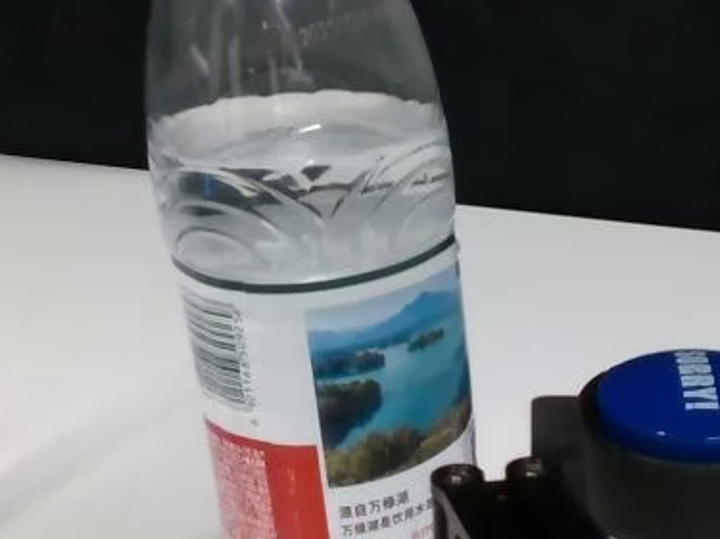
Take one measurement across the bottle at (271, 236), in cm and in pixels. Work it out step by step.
Real size ≈ 5.8 cm
Endpoints: (167, 245), (452, 221)
Apparent size = √((452 - 167)² + (245 - 221)²) = 286 px
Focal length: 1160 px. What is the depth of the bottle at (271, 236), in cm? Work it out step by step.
Distance from the camera = focal length × real size / apparent size = 1160 × 5.8 / 286 = 23.5 cm
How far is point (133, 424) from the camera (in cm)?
44.2
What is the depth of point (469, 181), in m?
0.667
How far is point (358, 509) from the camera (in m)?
0.250
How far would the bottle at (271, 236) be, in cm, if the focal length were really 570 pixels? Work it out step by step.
Distance from the camera = focal length × real size / apparent size = 570 × 5.8 / 286 = 11.6 cm
